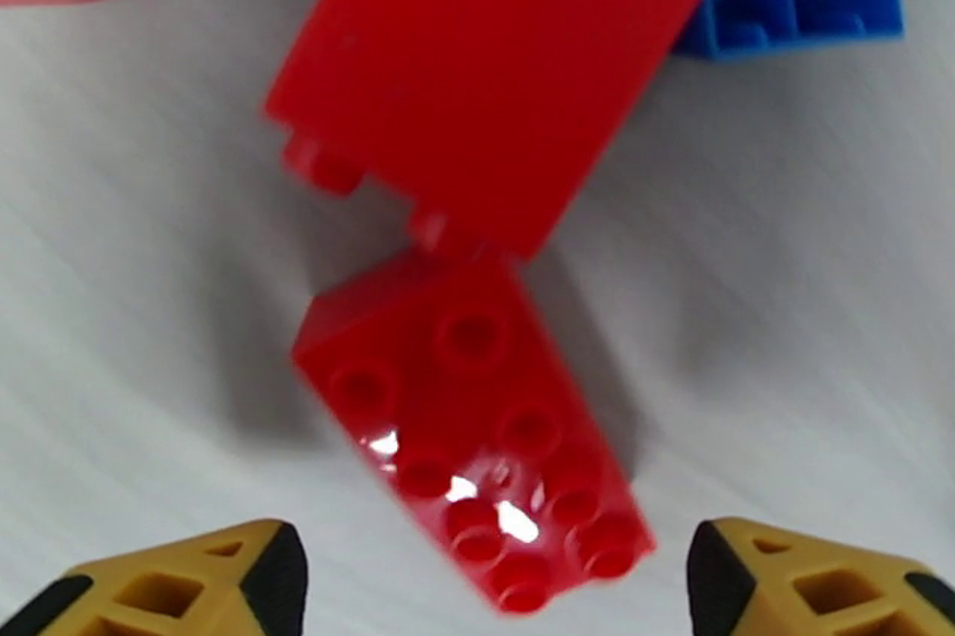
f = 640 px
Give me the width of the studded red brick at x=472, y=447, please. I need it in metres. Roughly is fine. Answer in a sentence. Width-wise, the studded red brick at x=472, y=447 comes in at 0.03 m.
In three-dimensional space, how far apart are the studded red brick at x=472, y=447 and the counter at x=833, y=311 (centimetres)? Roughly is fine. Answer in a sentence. The 3D distance between the studded red brick at x=472, y=447 and the counter at x=833, y=311 comes to 7 cm.
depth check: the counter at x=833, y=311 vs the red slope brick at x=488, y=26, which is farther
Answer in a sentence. Seen from the camera, of the counter at x=833, y=311 and the red slope brick at x=488, y=26 the further one is the counter.
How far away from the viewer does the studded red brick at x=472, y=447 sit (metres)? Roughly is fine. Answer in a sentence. Looking through the camera, the studded red brick at x=472, y=447 is about 0.08 m away.
